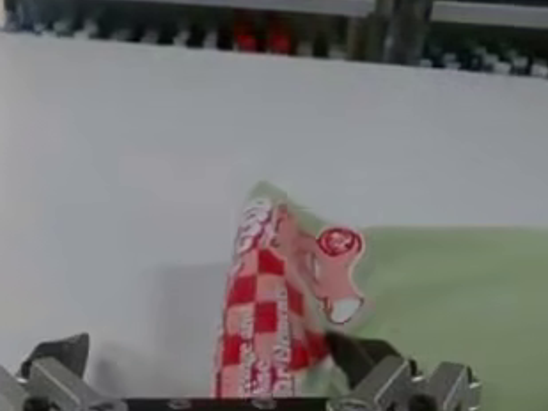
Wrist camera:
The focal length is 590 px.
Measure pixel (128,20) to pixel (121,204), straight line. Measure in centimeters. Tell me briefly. The estimated distance from pixel (121,204) to pixel (128,20) is 123.7 cm.
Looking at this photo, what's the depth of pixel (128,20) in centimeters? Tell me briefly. The scene depth at pixel (128,20) is 144.1 cm.
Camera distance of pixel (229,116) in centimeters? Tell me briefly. The camera is separated from pixel (229,116) by 45.8 cm.
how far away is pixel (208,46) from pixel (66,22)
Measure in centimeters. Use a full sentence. In the real scene, pixel (66,22) and pixel (208,46) are separated by 34.9 cm, point to point.
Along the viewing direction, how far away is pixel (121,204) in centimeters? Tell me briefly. Pixel (121,204) has a depth from the camera of 33.0 cm.
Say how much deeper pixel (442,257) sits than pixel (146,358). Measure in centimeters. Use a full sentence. Pixel (442,257) sits deeper in the scene than pixel (146,358), by 9.0 cm.
